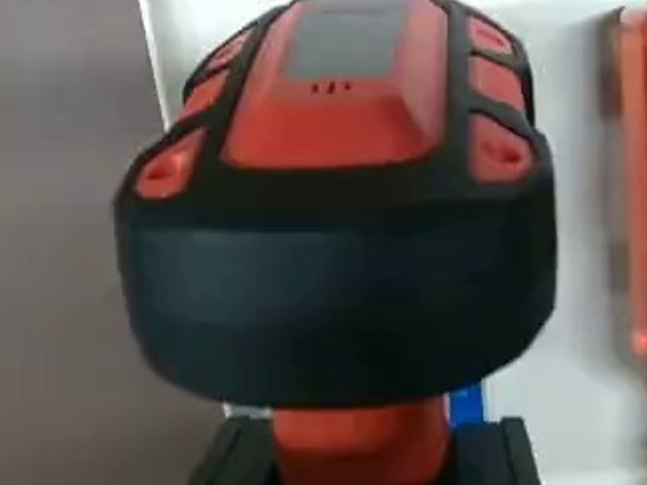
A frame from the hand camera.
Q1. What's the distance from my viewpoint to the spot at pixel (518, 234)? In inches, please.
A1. Around 3.3in.

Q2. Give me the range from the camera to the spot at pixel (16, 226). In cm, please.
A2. Around 32.4cm.

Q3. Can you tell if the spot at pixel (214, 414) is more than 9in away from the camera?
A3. Yes.

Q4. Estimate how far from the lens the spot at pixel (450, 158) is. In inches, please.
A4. Around 3.4in.

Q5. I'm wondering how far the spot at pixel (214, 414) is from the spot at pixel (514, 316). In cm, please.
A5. Around 26.3cm.

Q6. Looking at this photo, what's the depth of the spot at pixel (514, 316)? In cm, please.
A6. Around 8.6cm.

